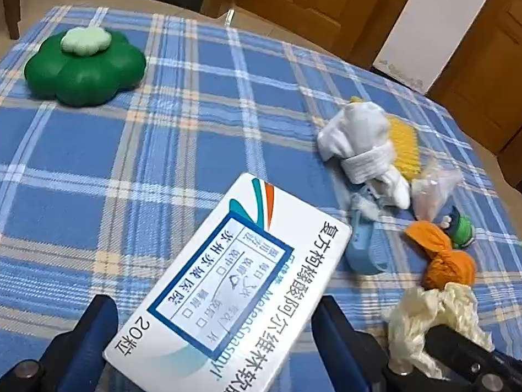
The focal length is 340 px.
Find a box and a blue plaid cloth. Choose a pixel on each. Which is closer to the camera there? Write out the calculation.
Box: pixel (211, 336), depth ≈ 10.0 cm
Blue plaid cloth: pixel (36, 207), depth ≈ 17.0 cm
Depths: 10.0 < 17.0
Answer: box
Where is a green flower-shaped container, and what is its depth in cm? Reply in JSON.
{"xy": [55, 75], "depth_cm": 20.7}
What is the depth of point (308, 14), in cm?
169.5
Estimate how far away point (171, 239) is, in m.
0.182
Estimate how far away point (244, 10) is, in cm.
185.7
